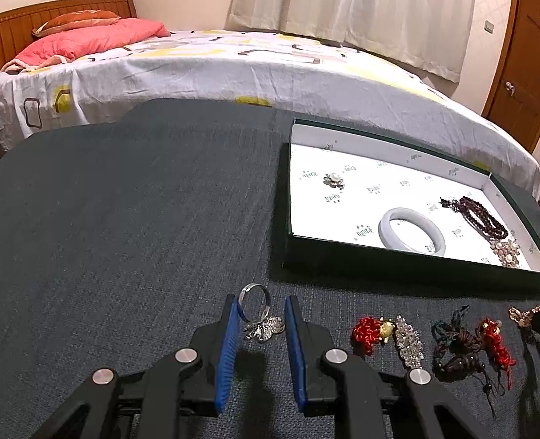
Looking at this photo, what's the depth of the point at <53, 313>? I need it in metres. I'd estimate 0.134 metres.
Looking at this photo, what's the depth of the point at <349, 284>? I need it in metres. I'd estimate 0.186 metres.
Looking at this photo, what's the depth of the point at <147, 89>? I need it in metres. I'd estimate 0.547 metres.
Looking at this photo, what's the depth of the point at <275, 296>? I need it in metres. I'd estimate 0.173 metres.
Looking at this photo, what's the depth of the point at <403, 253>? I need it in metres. I'd estimate 0.166 metres.
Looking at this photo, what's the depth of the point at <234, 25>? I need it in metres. I'd estimate 1.563 metres.
